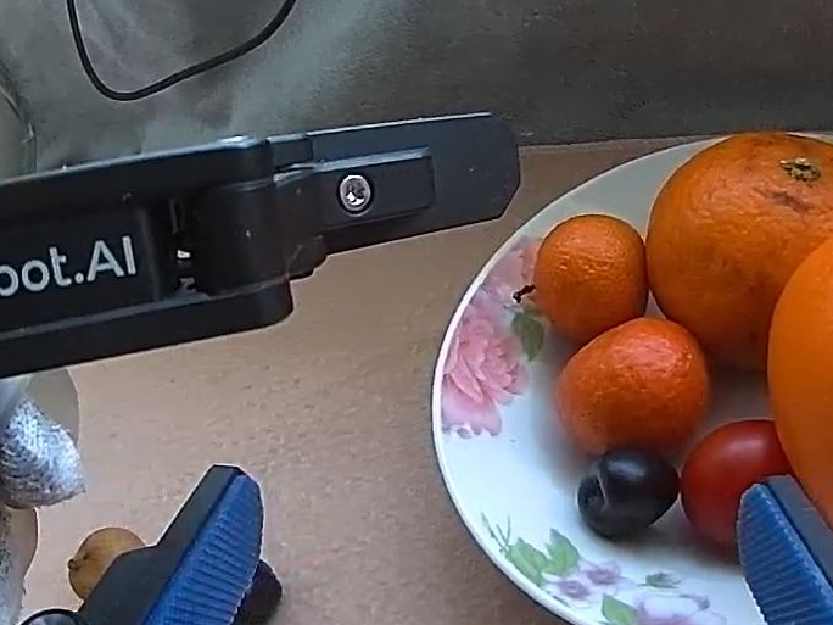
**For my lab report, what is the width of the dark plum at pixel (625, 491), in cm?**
approx. 2.4 centimetres

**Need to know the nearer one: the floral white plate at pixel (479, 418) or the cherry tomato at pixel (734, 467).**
the cherry tomato

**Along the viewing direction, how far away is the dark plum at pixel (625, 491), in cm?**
approx. 16.7 centimetres

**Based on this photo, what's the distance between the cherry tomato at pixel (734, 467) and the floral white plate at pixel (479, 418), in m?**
approx. 0.071 metres

